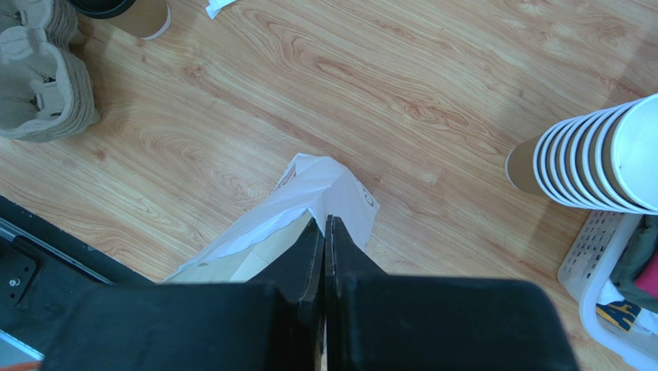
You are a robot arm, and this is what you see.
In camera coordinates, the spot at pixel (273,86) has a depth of 43.6cm.
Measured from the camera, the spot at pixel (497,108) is 42.1cm away.
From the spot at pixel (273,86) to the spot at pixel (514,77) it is 30.9cm.
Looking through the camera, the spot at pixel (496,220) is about 42.0cm away.
